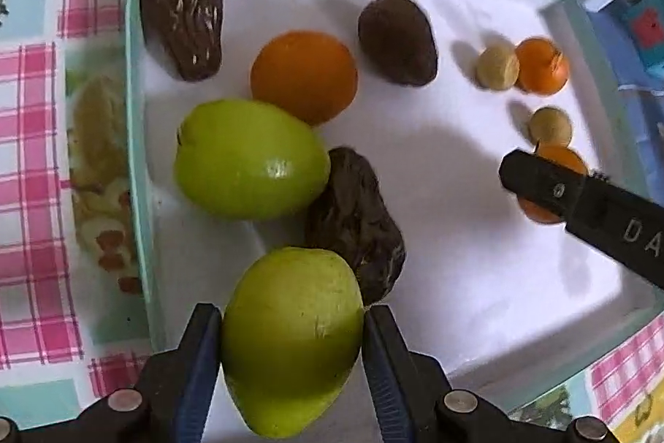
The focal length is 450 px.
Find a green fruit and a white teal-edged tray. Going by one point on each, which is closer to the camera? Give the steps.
Green fruit: pixel (248, 162), depth: about 13.4 cm
White teal-edged tray: pixel (516, 304), depth: about 19.8 cm
Comparison: 13.4 < 19.8
Closer: green fruit
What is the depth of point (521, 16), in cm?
26.9
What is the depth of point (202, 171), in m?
0.134
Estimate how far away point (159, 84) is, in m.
0.168
